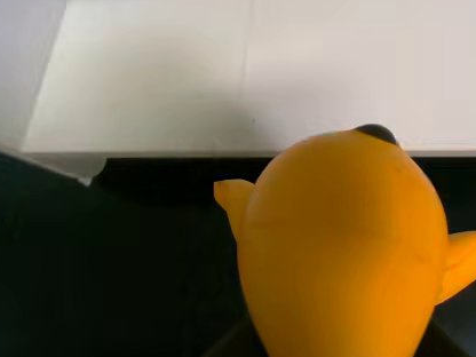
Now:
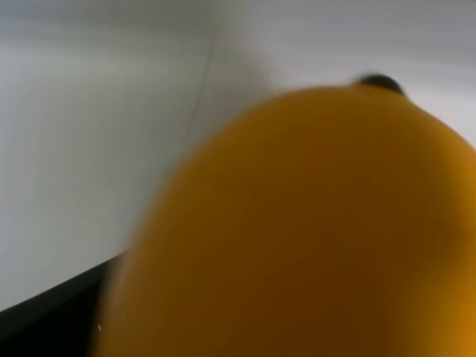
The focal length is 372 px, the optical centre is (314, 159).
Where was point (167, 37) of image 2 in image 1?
out of view
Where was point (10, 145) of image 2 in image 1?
[130, 59]
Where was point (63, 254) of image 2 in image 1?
[180, 115]
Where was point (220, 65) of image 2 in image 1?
out of view
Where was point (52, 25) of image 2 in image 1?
out of view
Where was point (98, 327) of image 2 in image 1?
on the gripper
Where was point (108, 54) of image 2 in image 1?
out of view
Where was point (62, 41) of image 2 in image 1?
out of view
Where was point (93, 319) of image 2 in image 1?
on the gripper
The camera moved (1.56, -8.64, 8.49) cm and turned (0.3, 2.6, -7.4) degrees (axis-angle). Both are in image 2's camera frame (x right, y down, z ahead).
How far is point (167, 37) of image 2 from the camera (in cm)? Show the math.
Match in image 1: out of view, so can't triangulate
Depth by eye ≈ 21.0 cm
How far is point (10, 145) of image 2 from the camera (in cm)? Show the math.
Match in image 1: (130, 59)
Lens distortion: small
Without the rotation = (130, 59) rotated by (-0.3, -2.6, 7.4) degrees = (124, 34)
Parallax in x = 124 - 10 = 114 px
Pixels from centre = 124 - 314 = -190 px
Depth = (focal length * move right - pixels from centre * move ahead) / parallax = (372 * 1.56 - (-190) * 8.49) / 114 = (580.32 - (-1613.1)) / 114 = 2193.42 / 114 = 19.2 cm
